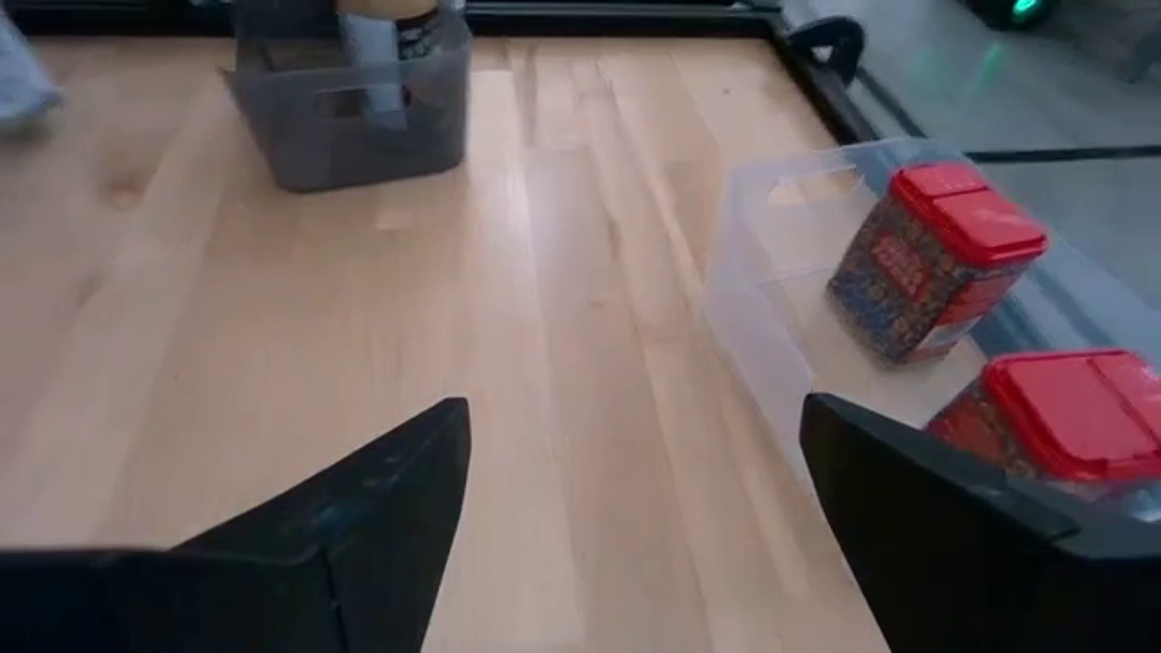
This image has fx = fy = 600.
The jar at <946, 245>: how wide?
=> 9.4 cm
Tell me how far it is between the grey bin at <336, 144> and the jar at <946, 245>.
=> 32.6 cm
